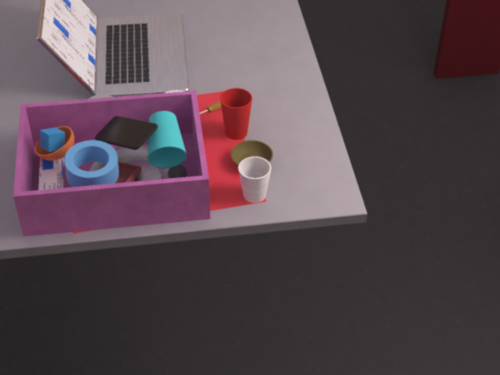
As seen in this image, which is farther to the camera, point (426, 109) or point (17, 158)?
point (426, 109)

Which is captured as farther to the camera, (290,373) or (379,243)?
(379,243)

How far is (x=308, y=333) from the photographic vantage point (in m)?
2.883

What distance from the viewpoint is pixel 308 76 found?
2.319 metres

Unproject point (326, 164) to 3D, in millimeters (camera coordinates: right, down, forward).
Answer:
(176, -53, 2080)

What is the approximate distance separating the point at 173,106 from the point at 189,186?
28.9cm

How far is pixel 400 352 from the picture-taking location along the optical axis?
9.293 feet

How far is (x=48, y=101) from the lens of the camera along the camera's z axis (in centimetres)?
224.3

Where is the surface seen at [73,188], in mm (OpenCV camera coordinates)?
(-362, 2, 1847)

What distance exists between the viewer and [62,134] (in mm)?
2002

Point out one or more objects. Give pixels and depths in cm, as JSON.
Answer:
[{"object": "phone", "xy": [126, 132], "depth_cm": 197.0}]

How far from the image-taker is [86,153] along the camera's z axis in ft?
6.425

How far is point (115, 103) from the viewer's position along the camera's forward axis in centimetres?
206.2

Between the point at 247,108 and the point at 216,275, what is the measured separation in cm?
109.9

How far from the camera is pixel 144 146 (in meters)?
2.094

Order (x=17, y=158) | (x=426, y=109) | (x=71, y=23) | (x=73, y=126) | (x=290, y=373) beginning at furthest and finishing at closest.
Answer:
1. (x=426, y=109)
2. (x=290, y=373)
3. (x=71, y=23)
4. (x=73, y=126)
5. (x=17, y=158)

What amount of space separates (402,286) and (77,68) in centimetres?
138.9

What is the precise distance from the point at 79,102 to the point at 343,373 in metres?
1.256
